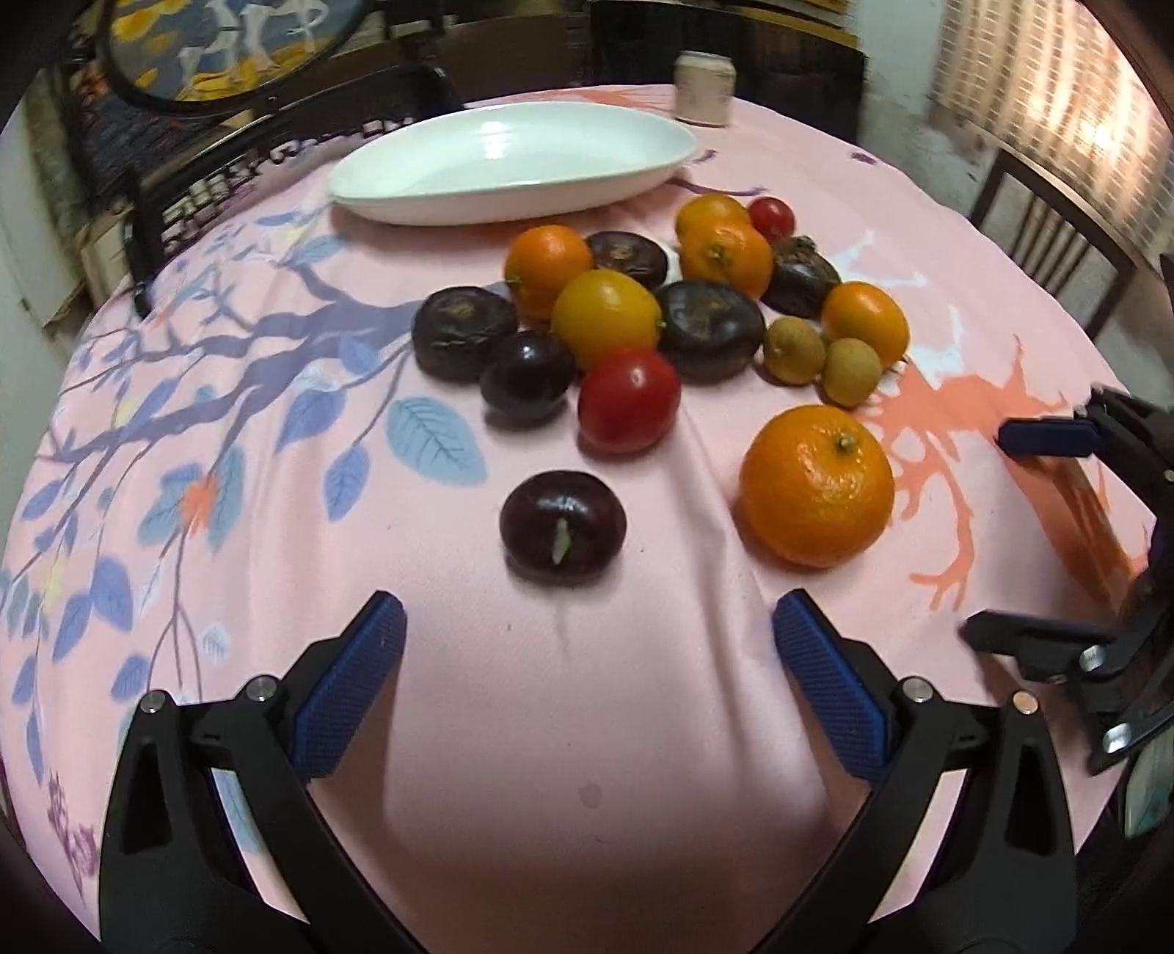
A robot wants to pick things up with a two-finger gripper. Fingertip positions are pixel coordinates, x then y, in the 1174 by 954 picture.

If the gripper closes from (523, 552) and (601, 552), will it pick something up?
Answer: No

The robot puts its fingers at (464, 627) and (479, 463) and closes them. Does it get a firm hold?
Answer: No

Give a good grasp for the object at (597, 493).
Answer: [[561, 620], [565, 463]]

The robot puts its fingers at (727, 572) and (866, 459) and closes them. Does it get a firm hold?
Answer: Yes

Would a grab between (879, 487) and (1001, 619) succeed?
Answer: No

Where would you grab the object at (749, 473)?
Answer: [[721, 434], [886, 579]]

